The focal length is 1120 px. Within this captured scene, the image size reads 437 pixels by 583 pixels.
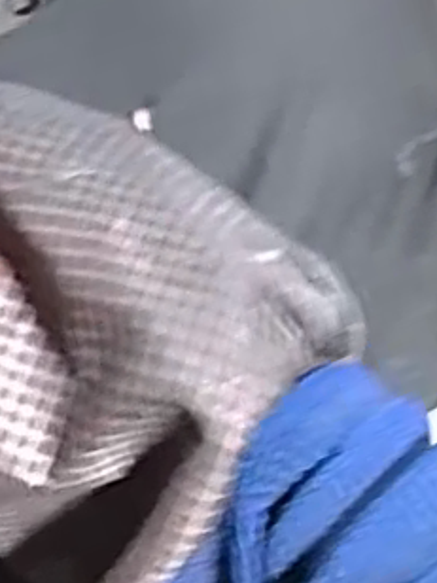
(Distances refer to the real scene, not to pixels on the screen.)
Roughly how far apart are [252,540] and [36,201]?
0.074 m

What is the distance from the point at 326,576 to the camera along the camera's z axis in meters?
0.192

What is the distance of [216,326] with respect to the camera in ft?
0.635

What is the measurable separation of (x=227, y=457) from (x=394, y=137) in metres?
0.129

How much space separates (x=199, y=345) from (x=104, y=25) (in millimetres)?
119

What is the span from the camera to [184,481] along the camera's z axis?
191 millimetres

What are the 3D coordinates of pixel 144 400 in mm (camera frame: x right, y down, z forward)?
(-13, 19, 194)

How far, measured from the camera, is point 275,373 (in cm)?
19.6

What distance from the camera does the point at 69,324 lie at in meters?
0.208

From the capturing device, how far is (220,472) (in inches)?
7.46

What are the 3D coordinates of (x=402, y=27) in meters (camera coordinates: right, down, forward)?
(0.047, -0.068, 0.284)

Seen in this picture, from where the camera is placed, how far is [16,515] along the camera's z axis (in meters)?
0.235

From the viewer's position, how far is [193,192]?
22.4 cm

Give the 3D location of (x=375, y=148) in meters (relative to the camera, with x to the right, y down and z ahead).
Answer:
(0.041, -0.037, 0.289)

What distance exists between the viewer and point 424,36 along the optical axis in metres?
0.289
